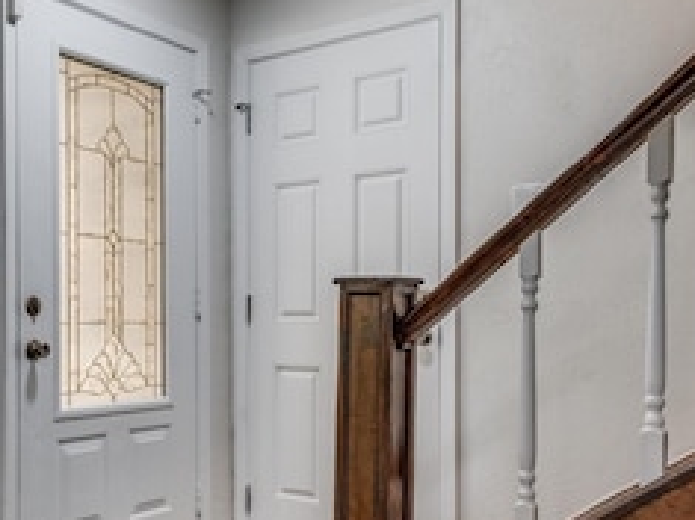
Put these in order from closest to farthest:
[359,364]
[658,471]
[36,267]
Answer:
[658,471] < [359,364] < [36,267]

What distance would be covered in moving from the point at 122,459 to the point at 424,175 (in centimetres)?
145

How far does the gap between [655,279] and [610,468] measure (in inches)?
42.6

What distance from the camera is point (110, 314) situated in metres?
3.01

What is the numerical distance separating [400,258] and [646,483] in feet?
4.86

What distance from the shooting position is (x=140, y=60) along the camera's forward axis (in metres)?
3.14

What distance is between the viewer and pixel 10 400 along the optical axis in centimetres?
253

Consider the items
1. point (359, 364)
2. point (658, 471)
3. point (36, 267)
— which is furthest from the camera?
point (36, 267)

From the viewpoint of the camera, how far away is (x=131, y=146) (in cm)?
314

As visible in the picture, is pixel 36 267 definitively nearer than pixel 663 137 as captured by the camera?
No

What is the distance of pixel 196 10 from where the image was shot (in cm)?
346

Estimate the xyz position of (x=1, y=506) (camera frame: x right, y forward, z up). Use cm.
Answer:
(-106, 249, -76)

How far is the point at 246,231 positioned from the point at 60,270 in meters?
0.92

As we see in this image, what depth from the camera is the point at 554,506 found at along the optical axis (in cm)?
291

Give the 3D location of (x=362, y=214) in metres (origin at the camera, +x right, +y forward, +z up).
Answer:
(0.03, 3.29, 0.16)

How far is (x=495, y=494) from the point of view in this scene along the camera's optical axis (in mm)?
2998

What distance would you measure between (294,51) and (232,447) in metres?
1.59

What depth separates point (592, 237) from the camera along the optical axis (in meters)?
2.90

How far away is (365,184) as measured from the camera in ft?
10.8

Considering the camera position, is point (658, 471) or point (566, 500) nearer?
point (658, 471)

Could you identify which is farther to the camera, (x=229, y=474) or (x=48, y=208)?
(x=229, y=474)

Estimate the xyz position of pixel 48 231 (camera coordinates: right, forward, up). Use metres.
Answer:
(-0.97, 2.72, 0.09)

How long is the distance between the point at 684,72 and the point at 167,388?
2.03m
